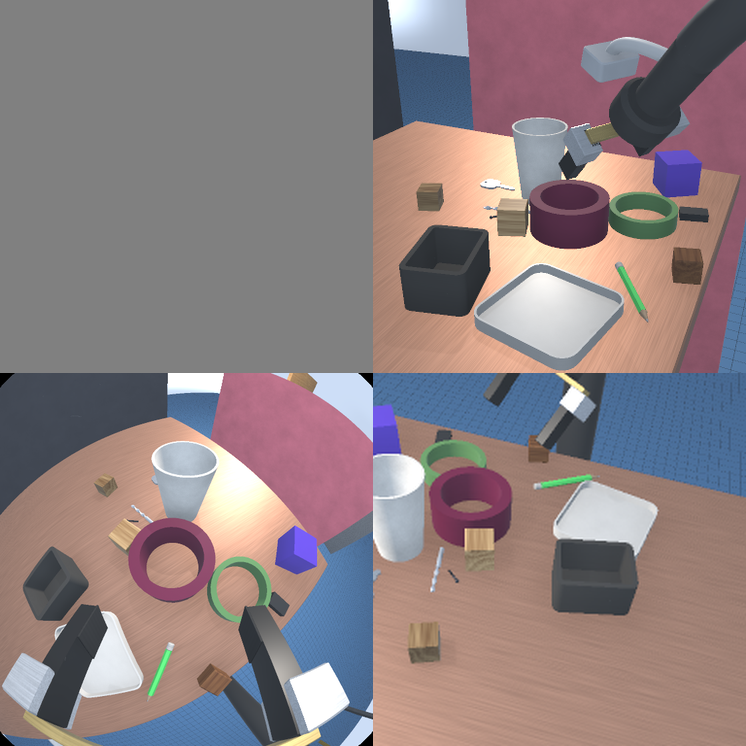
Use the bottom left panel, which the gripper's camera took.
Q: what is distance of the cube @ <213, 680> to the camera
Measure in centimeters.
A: about 15.3 cm
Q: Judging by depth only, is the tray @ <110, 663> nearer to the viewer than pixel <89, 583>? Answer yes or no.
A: yes
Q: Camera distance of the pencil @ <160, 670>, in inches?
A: about 6.8 in
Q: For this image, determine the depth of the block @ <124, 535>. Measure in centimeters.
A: about 19.7 cm
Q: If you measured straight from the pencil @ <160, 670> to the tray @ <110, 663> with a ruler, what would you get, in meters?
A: about 0.073 m
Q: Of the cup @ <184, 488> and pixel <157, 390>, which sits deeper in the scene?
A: pixel <157, 390>
